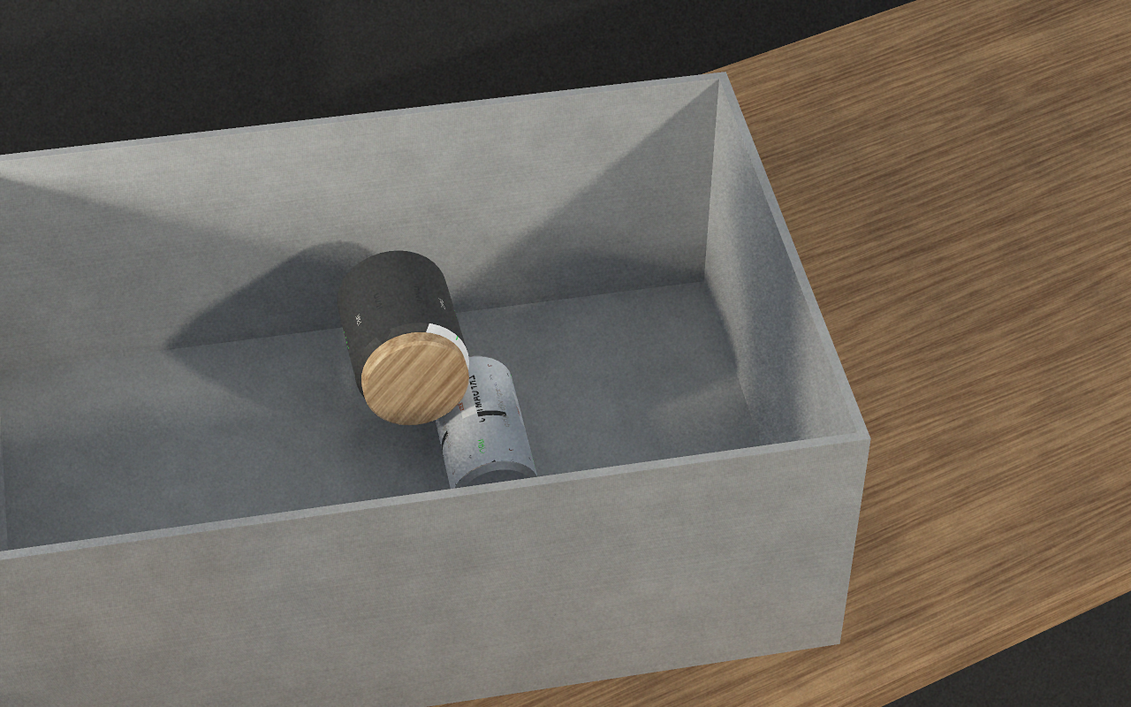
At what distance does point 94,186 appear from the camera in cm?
187.4

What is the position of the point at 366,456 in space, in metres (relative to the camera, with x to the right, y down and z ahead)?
(-0.156, 0.081, 1.928)

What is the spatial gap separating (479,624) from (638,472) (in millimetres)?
172

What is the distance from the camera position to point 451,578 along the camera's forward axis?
1.67 m

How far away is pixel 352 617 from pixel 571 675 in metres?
0.18

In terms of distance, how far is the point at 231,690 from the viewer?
5.591 ft

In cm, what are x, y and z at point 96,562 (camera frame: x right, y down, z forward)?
(-30.1, 13.4, 158.5)

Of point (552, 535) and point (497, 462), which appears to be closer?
point (552, 535)

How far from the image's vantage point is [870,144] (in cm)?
221.1

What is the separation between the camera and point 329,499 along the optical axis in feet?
6.22

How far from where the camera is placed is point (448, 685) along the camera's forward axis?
1.75m

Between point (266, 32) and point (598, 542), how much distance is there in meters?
0.92

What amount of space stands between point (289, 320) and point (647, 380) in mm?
296

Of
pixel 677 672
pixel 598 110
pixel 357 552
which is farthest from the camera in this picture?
pixel 598 110

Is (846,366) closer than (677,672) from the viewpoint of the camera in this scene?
No

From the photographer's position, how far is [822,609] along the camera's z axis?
5.819ft

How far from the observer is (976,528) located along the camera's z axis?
6.198ft
